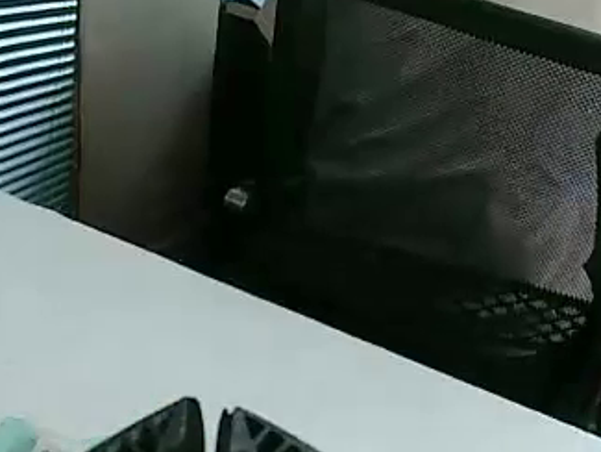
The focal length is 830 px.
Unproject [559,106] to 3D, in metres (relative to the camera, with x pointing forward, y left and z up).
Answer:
(0.922, -0.276, 0.126)

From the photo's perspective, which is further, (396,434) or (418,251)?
(418,251)

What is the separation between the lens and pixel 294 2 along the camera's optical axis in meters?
1.024

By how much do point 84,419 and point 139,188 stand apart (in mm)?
1090

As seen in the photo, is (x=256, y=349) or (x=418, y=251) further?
(x=418, y=251)

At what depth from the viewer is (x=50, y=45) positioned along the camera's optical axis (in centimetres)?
130.7

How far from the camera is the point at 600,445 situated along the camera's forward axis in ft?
1.858

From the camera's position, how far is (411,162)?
3.321ft

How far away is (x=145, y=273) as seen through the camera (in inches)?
24.48

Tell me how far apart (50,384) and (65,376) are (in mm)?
11

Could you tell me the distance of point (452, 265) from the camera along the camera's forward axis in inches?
40.53

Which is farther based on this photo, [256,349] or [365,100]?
[365,100]

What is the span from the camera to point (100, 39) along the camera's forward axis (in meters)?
1.291

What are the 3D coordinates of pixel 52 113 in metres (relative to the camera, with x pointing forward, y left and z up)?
(1.355, 0.403, 0.182)

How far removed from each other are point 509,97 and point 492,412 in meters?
0.468

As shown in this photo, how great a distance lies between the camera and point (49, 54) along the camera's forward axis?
1.308 m

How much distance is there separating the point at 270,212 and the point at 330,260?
10.2 cm

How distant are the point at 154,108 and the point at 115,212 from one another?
0.197 meters

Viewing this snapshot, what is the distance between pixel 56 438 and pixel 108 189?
1.043m

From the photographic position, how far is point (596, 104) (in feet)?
2.972

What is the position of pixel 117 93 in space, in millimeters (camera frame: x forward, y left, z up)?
(1376, 301, 217)
